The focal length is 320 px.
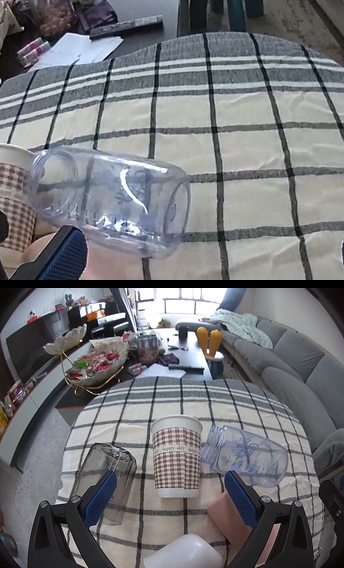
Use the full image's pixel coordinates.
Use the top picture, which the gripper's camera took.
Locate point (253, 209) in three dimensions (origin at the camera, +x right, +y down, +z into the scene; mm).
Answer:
(63, 55, 245)

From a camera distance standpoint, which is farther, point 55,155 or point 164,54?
point 164,54

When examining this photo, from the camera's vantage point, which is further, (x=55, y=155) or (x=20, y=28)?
(x=20, y=28)

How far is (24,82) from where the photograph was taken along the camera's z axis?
0.43m

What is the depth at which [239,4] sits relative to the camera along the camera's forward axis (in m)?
1.21

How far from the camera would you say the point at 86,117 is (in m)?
0.35

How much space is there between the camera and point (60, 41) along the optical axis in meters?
0.66

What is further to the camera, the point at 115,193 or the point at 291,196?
the point at 291,196

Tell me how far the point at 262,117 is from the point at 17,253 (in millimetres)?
251

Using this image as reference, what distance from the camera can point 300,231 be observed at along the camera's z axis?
0.736ft

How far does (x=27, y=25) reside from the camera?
2.521ft

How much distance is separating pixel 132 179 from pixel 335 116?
0.680 feet

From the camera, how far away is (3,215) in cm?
17.8

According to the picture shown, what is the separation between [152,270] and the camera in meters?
0.23

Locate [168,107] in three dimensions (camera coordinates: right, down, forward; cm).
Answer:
(-0.4, -3.4, 33.6)

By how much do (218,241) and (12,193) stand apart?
0.17 meters

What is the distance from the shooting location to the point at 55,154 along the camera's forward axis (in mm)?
237

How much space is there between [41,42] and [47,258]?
0.69 meters

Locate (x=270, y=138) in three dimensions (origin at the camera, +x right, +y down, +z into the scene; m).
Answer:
(0.090, -0.001, 0.286)

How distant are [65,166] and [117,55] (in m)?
0.41

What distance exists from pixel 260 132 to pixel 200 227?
0.353 ft

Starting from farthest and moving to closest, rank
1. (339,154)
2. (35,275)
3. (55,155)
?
1. (339,154)
2. (55,155)
3. (35,275)

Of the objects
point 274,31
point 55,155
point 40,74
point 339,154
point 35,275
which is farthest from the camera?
point 274,31
